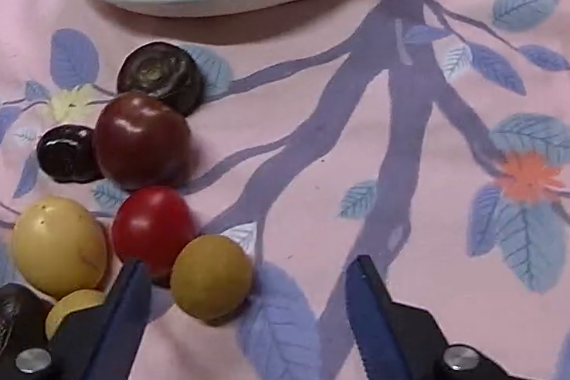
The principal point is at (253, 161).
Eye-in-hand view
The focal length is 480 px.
Where is the yellow plum located with respect to the camera? Answer as x, y, z in millimetres, with axes x right, y up, z backward. [-11, -41, -146]
